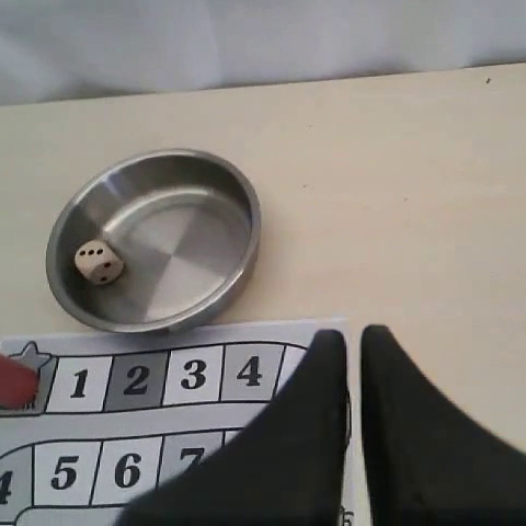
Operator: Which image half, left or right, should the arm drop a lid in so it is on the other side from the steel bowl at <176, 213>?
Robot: right
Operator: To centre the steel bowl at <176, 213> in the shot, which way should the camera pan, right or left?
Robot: left
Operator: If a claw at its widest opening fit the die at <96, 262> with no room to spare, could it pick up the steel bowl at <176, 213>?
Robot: no
